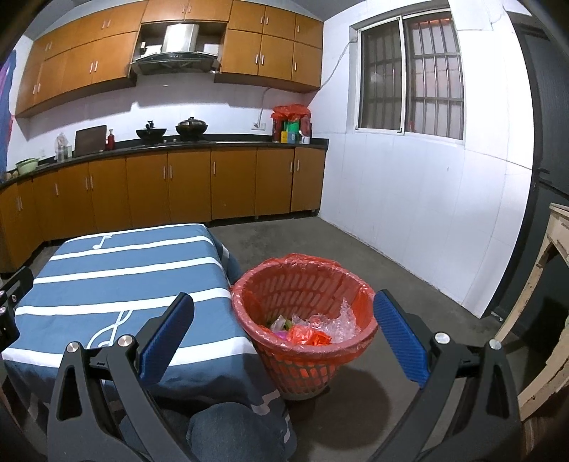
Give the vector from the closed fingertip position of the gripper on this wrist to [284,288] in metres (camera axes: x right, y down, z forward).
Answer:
(0.000, 0.102, 0.390)

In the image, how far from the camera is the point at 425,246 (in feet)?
4.16

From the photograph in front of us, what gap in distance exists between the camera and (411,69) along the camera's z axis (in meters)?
1.20

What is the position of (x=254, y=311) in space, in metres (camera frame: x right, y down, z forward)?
(-0.060, 0.162, 0.417)

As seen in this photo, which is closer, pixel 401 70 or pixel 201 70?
pixel 401 70

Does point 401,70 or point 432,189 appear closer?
point 432,189

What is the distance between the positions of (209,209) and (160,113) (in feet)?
3.88

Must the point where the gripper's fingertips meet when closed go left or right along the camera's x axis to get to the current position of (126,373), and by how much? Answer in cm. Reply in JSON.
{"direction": "left", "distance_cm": 5.3}

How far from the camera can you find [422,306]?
3.426 feet

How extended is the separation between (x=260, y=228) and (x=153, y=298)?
165.6 cm

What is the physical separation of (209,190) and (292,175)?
796mm

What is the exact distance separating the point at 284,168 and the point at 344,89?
100.6 centimetres

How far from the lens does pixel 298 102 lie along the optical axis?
2346 millimetres

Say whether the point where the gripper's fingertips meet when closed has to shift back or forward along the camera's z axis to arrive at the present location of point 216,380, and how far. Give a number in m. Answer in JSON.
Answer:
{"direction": "forward", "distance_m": 0.106}

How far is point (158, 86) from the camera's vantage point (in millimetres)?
1610

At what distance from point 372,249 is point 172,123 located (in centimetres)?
227.0

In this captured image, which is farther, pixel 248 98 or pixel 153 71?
pixel 248 98

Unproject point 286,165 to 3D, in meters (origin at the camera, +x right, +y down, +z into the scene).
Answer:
(0.019, -0.627, 2.020)

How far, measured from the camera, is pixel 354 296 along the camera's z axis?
1.483 feet

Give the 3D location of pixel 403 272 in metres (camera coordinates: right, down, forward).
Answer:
(0.856, 0.300, 1.393)

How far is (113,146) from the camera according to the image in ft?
5.24

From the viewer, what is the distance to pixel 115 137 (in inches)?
62.89

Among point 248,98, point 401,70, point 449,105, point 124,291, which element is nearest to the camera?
point 124,291

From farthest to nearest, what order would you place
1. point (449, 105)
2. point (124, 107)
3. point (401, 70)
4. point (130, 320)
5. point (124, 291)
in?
point (124, 107)
point (401, 70)
point (449, 105)
point (124, 291)
point (130, 320)

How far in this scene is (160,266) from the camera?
444mm

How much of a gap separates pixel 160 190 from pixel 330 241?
4.957ft

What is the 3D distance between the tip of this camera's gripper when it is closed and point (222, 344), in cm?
20.9
